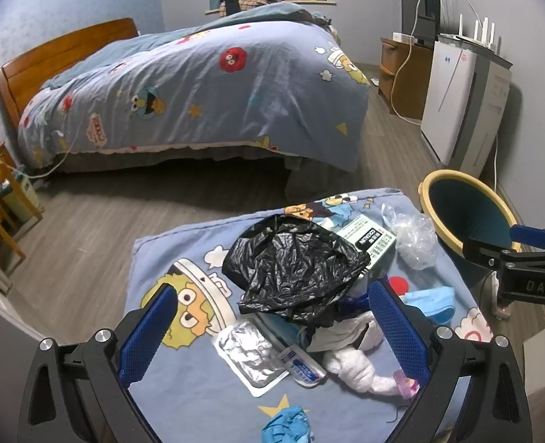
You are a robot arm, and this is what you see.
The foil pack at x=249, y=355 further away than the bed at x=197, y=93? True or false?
false
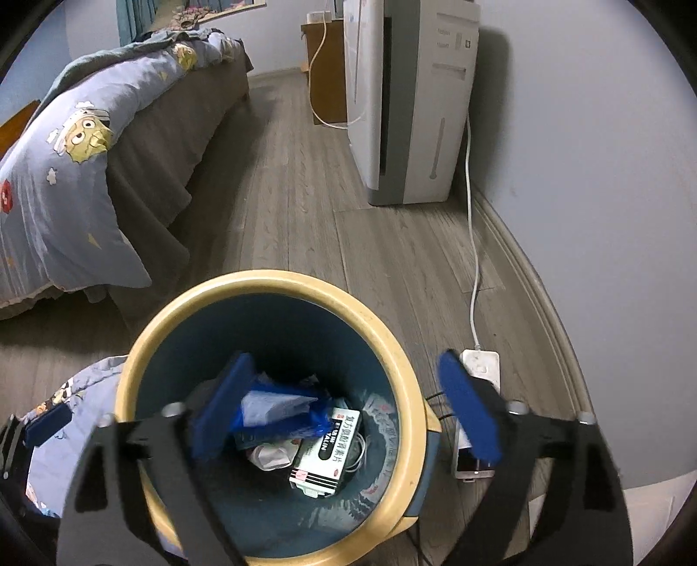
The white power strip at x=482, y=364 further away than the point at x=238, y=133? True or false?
false
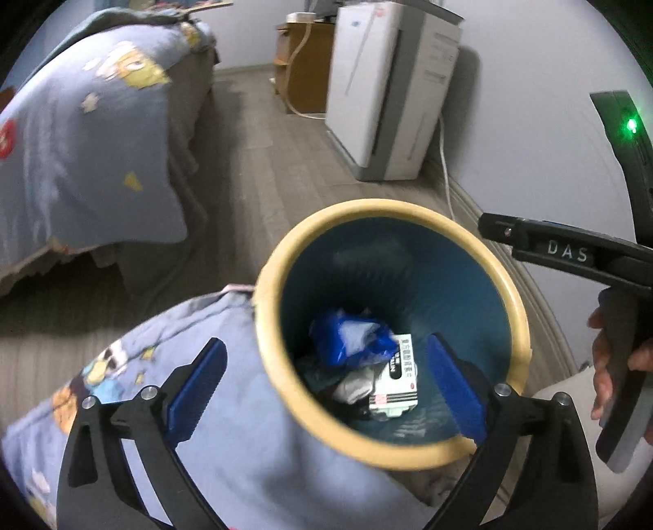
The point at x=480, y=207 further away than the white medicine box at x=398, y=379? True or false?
true
